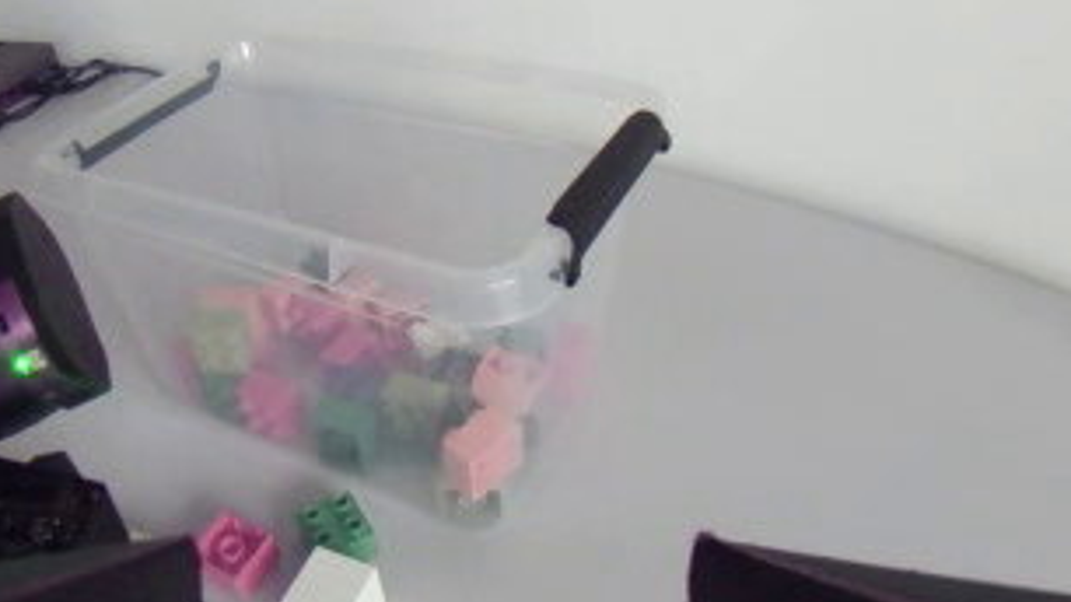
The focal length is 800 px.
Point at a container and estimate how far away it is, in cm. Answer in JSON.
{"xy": [334, 204], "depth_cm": 50.7}
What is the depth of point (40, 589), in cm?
6.2
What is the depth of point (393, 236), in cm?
49.8
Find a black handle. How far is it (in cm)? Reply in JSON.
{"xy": [582, 211], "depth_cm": 28.1}
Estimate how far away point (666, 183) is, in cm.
64.3
